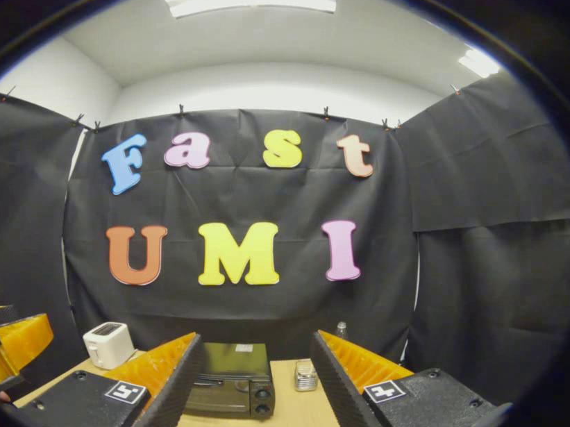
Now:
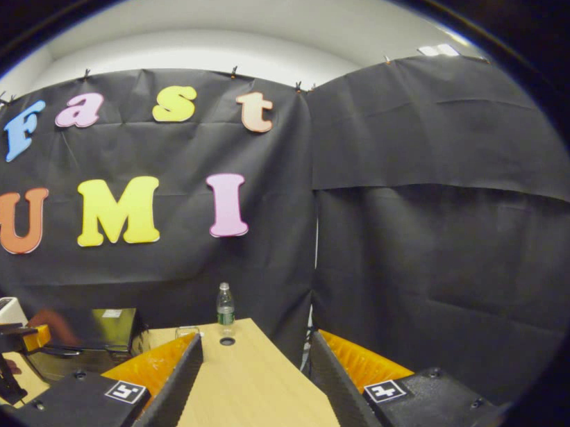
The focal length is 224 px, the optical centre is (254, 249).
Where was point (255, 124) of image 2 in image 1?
[358, 169]
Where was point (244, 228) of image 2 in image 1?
[356, 272]
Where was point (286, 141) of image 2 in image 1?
[387, 185]
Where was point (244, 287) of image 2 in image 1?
[352, 325]
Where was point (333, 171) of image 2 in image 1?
[430, 213]
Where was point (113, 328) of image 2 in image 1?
[248, 361]
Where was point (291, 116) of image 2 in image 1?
[387, 158]
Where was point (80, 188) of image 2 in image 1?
[201, 230]
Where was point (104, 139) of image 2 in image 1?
[220, 183]
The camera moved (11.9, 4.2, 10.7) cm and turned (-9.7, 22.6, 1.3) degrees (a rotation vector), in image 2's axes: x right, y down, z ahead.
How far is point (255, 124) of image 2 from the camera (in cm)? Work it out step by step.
Same point in image 1: (358, 169)
Lens distortion: too large to triangulate
Depth ≈ 100.8 cm
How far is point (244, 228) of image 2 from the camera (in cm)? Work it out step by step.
Same point in image 1: (356, 272)
Lens distortion: too large to triangulate
Depth ≈ 98.9 cm
